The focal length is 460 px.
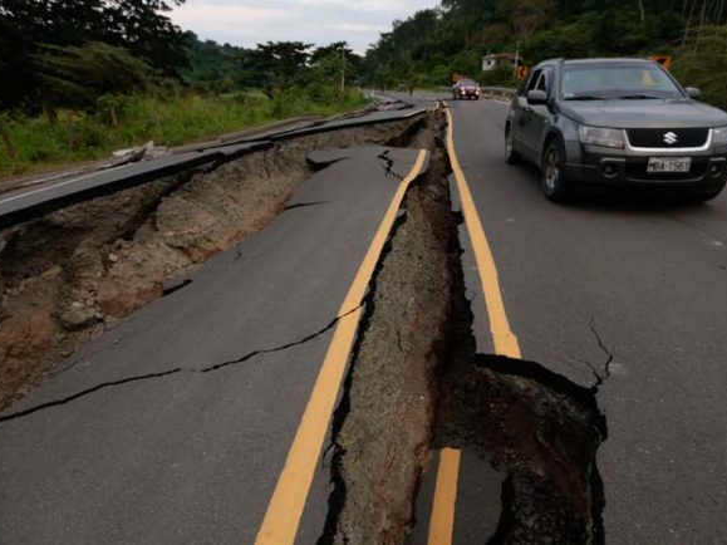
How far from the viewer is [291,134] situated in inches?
351

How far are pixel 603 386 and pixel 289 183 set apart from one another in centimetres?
589

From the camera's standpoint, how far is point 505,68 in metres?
59.4

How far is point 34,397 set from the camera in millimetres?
2736

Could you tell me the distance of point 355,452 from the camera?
218cm

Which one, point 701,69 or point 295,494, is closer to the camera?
point 295,494

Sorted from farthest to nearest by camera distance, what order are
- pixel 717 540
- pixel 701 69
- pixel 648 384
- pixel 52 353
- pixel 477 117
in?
pixel 477 117, pixel 701 69, pixel 52 353, pixel 648 384, pixel 717 540

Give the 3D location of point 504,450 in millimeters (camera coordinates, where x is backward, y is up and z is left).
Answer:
(-2491, -959, -759)

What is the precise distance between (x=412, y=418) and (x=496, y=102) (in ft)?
104

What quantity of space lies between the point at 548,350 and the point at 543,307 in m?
0.59

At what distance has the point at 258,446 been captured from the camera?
7.18ft

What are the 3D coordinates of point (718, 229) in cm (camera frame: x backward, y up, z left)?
(-476, 45, -369)

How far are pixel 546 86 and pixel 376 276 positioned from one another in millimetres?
4541

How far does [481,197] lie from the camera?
6199 mm

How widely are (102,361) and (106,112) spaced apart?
13.3 metres

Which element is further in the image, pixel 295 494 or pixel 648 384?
pixel 648 384

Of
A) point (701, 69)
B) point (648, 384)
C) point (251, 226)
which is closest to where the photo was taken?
point (648, 384)

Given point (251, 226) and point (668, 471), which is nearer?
point (668, 471)

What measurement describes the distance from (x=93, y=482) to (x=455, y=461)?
171 cm

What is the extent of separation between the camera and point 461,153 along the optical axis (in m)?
9.87

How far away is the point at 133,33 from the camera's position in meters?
27.8

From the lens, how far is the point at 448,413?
2750mm

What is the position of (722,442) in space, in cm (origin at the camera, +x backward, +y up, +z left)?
(-213, -79, -167)
